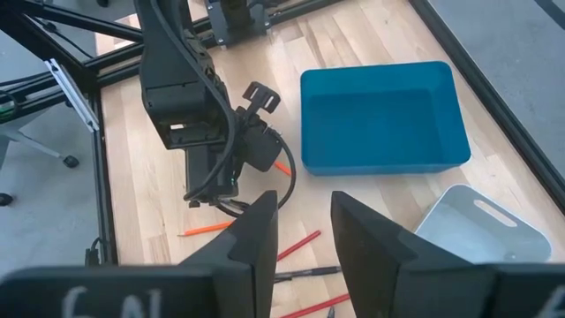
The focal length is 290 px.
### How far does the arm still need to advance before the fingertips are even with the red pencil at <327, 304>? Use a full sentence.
Along the gripper's pointing direction, the red pencil at <327, 304> lies ahead of the fingertips by 0.236 meters.

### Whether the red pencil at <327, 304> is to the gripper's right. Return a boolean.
True

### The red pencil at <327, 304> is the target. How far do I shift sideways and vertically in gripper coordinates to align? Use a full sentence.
To center the red pencil at <327, 304> on the tool axis, the gripper moves 0.058 meters right and 0.307 meters down.

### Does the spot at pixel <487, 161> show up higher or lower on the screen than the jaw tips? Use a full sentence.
In the shot, the spot at pixel <487, 161> appears higher than the jaw tips.

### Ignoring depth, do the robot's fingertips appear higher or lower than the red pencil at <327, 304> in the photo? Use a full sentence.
The robot's fingertips are higher in the photo.

